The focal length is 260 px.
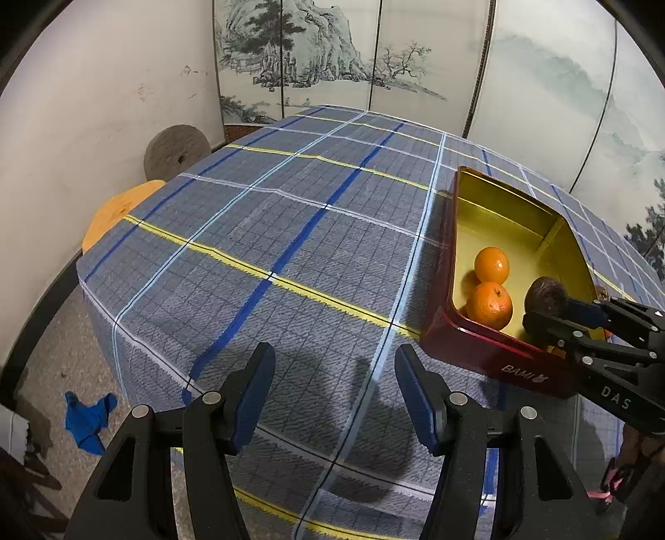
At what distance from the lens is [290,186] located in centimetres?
29.1

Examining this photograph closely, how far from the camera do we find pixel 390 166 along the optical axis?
1.132ft

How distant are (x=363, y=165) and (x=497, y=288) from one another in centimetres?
25.4

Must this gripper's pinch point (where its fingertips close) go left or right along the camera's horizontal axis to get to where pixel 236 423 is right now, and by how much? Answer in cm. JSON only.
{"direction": "left", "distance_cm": 2.9}

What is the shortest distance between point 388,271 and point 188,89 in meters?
1.663

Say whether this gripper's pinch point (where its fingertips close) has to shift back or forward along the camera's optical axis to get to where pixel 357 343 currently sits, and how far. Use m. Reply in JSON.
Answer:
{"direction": "forward", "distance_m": 0.043}

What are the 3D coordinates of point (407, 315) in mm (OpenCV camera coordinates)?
(57, 26, 189)

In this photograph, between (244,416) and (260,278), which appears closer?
(244,416)

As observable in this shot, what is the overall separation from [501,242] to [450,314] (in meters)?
0.186

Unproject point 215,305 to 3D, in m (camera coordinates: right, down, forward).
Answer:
(-0.092, 0.019, 0.184)

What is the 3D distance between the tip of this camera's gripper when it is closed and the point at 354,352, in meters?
0.043

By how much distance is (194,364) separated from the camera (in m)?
0.148

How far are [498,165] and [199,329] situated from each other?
59.5 centimetres

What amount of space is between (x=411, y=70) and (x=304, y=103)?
59.5 cm

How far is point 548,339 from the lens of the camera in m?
0.127

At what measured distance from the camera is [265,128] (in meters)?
0.436

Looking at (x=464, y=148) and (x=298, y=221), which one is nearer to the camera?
(x=298, y=221)

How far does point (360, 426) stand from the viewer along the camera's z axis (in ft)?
0.443

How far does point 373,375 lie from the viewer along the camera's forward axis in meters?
0.159

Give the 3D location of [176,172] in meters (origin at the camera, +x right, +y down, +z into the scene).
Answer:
(-0.918, -0.638, 1.194)

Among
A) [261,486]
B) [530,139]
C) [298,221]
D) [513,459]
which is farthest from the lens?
[530,139]

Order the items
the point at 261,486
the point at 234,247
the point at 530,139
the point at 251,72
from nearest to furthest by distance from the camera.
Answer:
the point at 261,486
the point at 234,247
the point at 530,139
the point at 251,72

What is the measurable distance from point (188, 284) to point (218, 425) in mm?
164

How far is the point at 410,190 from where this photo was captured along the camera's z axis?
30.4cm

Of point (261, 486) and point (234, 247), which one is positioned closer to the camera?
point (261, 486)

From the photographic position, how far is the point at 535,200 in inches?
9.58

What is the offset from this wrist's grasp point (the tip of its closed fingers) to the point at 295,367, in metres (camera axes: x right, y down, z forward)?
(-0.024, 0.021, 0.028)
